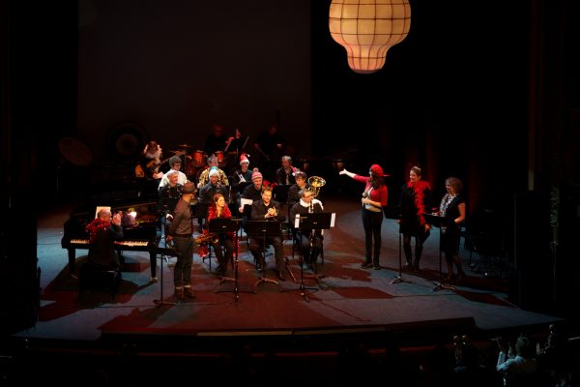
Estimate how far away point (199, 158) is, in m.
16.328
